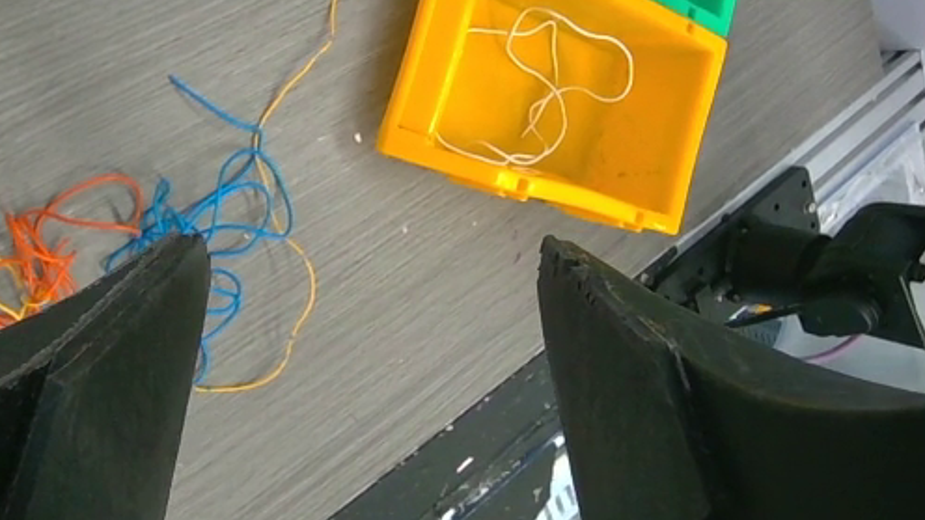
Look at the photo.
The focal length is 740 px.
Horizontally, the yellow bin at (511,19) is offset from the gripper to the right.
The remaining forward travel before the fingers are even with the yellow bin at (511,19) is 26.3 cm.
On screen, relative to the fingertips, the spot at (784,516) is lower.
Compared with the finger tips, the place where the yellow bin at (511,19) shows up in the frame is higher.
